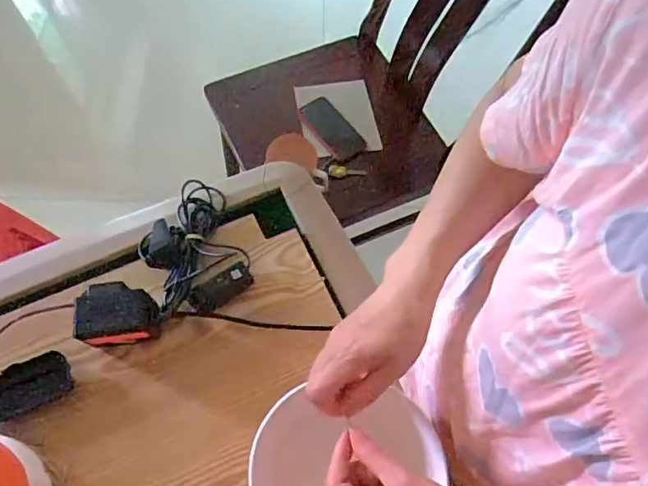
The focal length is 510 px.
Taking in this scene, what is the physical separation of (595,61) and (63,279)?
591 mm

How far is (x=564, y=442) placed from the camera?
306mm

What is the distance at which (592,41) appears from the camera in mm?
262

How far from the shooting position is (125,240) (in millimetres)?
642

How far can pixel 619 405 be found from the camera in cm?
27.1

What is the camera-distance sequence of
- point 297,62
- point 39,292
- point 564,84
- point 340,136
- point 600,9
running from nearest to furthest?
point 600,9
point 564,84
point 39,292
point 340,136
point 297,62

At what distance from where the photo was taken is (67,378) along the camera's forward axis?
559 millimetres

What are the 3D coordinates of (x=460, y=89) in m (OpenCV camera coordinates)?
(0.286, -0.325, 1.117)

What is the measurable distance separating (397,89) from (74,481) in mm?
942

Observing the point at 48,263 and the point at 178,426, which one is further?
the point at 48,263

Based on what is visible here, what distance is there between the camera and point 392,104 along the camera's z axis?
1144 millimetres

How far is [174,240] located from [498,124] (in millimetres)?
398

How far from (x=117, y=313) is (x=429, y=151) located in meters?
0.73

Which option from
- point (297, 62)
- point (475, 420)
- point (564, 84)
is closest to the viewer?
point (564, 84)

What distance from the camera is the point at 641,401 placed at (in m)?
0.26

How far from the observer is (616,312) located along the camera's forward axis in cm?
26.2

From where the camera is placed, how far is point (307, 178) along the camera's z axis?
0.71m

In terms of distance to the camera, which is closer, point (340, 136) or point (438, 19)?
point (438, 19)

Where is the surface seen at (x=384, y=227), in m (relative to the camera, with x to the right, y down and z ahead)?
(0.146, -0.037, 1.270)

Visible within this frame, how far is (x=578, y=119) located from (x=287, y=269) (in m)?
0.40

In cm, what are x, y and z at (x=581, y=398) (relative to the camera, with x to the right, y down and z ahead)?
(13.9, 8.5, 28.7)

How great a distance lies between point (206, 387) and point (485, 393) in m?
0.34

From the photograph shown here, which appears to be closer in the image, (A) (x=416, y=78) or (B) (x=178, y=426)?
(B) (x=178, y=426)
